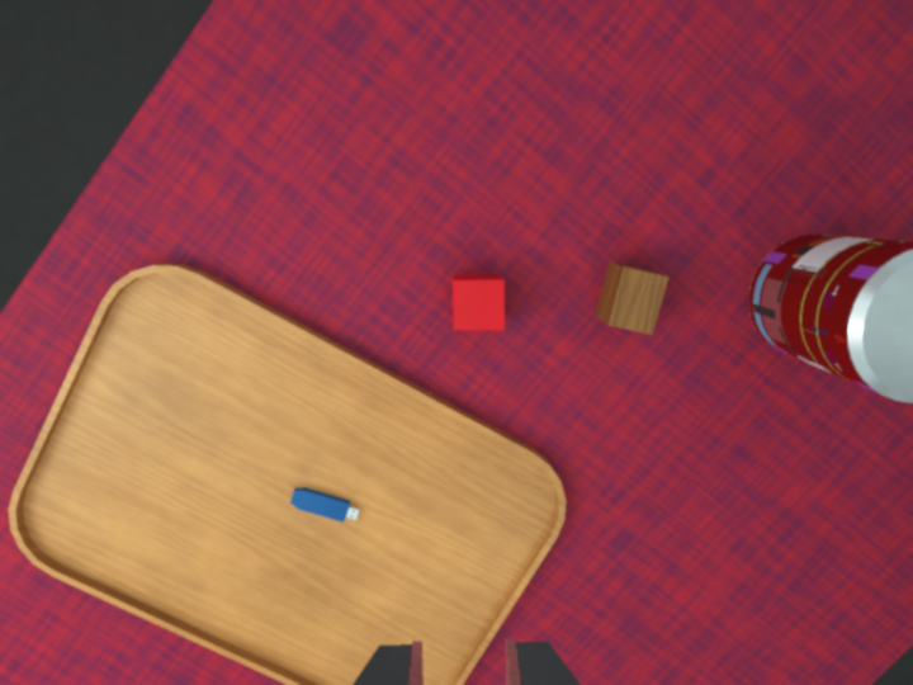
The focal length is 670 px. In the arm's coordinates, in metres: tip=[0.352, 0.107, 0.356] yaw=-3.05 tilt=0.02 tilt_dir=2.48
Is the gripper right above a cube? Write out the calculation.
Cube: at (478, 302)
Going straight down, the gripper lands at: (449, 350)
Gap right in the image ≈ 0.017 m
Gap up in the image ≈ 0.034 m
Image right, in the arm's axes = (cos(yaw), sin(yaw)) = (cos(-3.05), sin(-3.05)) = (-0.996, -0.091)
Image up, in the arm's axes = (-sin(yaw), cos(yaw)) = (0.091, -0.996)
Move = gap right · image right + gap up · image up = 0.017 · (-0.996, -0.091) + 0.034 · (0.091, -0.996) = (-0.014, -0.035) m
New position = tip + move = (0.352, 0.107) + (-0.014, -0.035) = (0.338, 0.072) m
Length of the move = √((-0.014)² + (-0.035)²) = 0.038 m
Lined up (within 0.02 m)? 0.038 ≥ 0.02, so no
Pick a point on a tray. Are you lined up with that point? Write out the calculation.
Tray: at (221, 466)
Going straight down, the gripper lands at: (449, 350)
Gap right in the image ≈ -0.146 m
Gap up in the image ≈ -0.070 m
Image right, in the arm's axes = (cos(yaw), sin(yaw)) = (cos(-3.05), sin(-3.05)) = (-0.996, -0.091)
Image up, in the arm's axes = (-sin(yaw), cos(yaw)) = (0.091, -0.996)
Move = gap right · image right + gap up · image up = -0.146 · (-0.996, -0.091) + (-0.070) · (0.091, -0.996) = (0.139, 0.083) m
New position = tip + move = (0.352, 0.107) + (0.139, 0.083) = (0.491, 0.190) m
Length of the move = √(0.139² + 0.083²) = 0.162 m
Lined up (within 0.02 m)? 0.162 ≥ 0.02, so no
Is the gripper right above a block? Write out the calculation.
Block: at (632, 298)
Going straight down, the gripper lands at: (449, 350)
Gap right in the image ≈ 0.105 m
Gap up in the image ≈ 0.034 m
Image right, in the arm's axes = (cos(yaw), sin(yaw)) = (cos(-3.05), sin(-3.05)) = (-0.996, -0.091)
Image up, in the arm's axes = (-sin(yaw), cos(yaw)) = (0.091, -0.996)
Move = gap right · image right + gap up · image up = 0.105 · (-0.996, -0.091) + 0.034 · (0.091, -0.996) = (-0.101, -0.043) m
New position = tip + move = (0.352, 0.107) + (-0.101, -0.043) = (0.251, 0.064) m
Length of the move = √((-0.101)² + (-0.043)²) = 0.110 m
Lined up (within 0.02 m)? 0.110 ≥ 0.02, so no
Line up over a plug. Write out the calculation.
Plug: at (323, 504)
Going straight down, the gripper lands at: (449, 350)
Gap right in the image ≈ -0.082 m
Gap up in the image ≈ -0.096 m
Image right, in the arm's axes = (cos(yaw), sin(yaw)) = (cos(-3.05), sin(-3.05)) = (-0.996, -0.091)
Image up, in the arm's axes = (-sin(yaw), cos(yaw)) = (0.091, -0.996)
Move = gap right · image right + gap up · image up = -0.082 · (-0.996, -0.091) + (-0.096) · (0.091, -0.996) = (0.073, 0.103) m
New position = tip + move = (0.352, 0.107) + (0.073, 0.103) = (0.425, 0.210) m
Length of the move = √(0.073² + 0.103²) = 0.126 m
Lined up before moving (within 0.02 m)? 0.126 ≥ 0.02, so no
